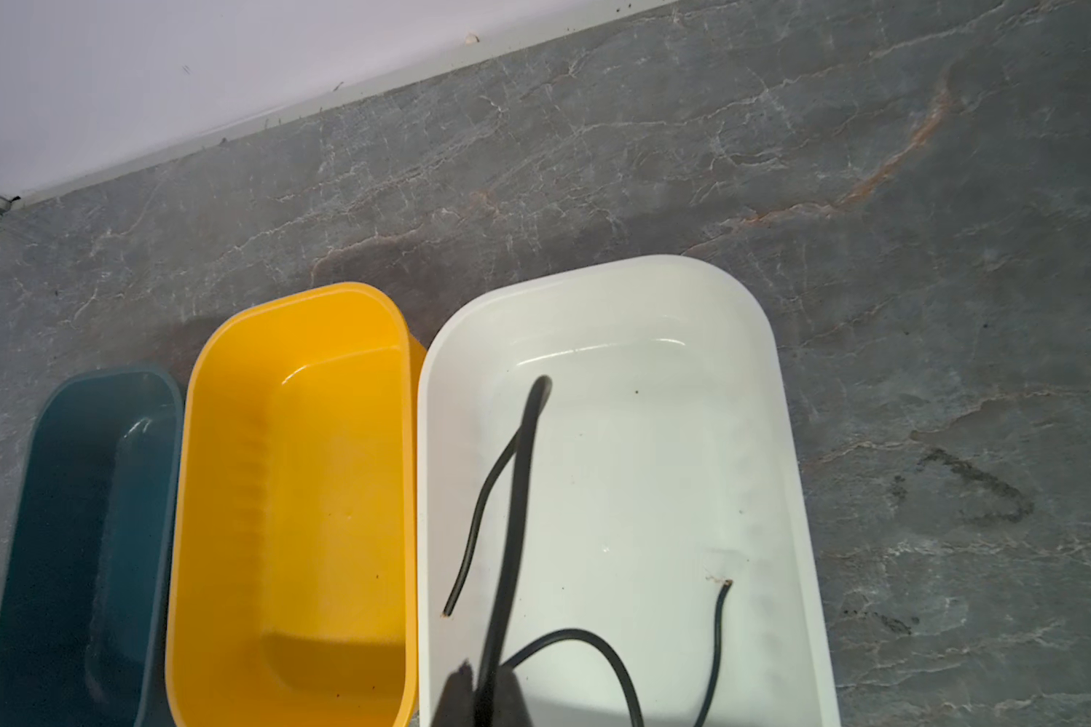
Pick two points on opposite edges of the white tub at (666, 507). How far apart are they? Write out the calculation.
True size ≈ 16.3 cm
Edge pixels: (420, 615), (811, 553)
Apparent size = sqrt((811 - 420)^2 + (615 - 553)^2) = 396 px
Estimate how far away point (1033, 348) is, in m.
0.221
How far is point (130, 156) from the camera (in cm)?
52.0
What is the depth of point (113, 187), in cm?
51.7
